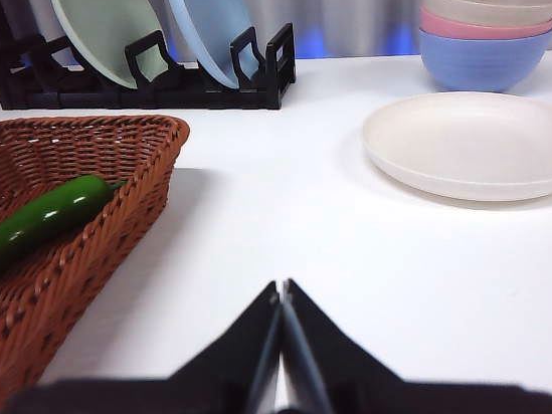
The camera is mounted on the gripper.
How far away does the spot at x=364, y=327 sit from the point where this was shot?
Around 10.4 inches.
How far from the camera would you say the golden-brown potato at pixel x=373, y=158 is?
I don't see the golden-brown potato anywhere in the frame.
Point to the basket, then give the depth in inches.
x=94, y=226, 10.3 inches
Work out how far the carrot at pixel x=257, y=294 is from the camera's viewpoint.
There isn't a carrot in this view.
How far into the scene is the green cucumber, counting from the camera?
12.3 inches, roughly.
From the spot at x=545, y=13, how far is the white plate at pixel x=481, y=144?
It's about 6.6 inches.
